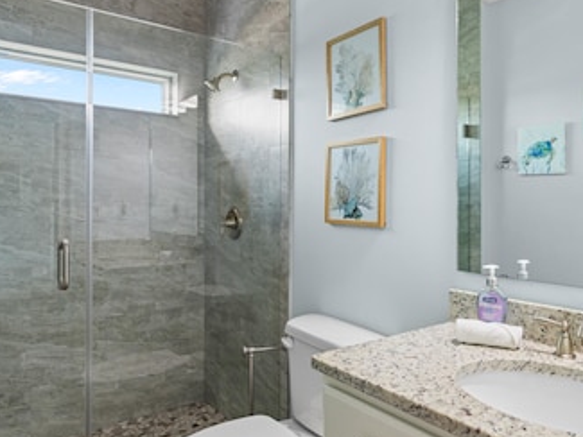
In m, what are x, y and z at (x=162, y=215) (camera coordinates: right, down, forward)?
(-0.62, -0.02, 2.41)

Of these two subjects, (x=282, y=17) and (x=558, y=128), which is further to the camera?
(x=282, y=17)

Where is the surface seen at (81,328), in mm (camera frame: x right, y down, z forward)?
(-925, 489, 2255)

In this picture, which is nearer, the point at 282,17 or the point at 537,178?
the point at 537,178

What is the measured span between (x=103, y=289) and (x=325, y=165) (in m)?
1.20

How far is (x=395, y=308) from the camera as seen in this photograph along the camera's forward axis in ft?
5.30

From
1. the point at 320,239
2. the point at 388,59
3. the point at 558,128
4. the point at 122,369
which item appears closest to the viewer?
the point at 558,128

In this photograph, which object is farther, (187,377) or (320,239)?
(187,377)

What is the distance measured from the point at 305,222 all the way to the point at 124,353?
1.11 meters

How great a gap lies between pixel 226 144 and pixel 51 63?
2.72 feet

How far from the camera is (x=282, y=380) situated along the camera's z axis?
2.16 meters

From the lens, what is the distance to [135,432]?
232cm

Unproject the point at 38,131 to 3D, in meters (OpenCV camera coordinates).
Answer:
(-1.09, -0.39, 2.18)

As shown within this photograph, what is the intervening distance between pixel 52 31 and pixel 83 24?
0.45ft

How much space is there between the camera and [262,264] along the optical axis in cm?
230

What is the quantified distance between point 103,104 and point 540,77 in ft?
6.03

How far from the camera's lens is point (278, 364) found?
2.20m

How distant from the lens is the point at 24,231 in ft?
7.17

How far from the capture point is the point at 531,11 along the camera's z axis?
1174 mm

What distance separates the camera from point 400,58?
156 centimetres

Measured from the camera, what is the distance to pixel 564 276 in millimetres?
1124

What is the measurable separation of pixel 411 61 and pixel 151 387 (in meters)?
1.97

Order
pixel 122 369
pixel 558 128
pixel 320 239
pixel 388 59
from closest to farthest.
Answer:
pixel 558 128
pixel 388 59
pixel 320 239
pixel 122 369
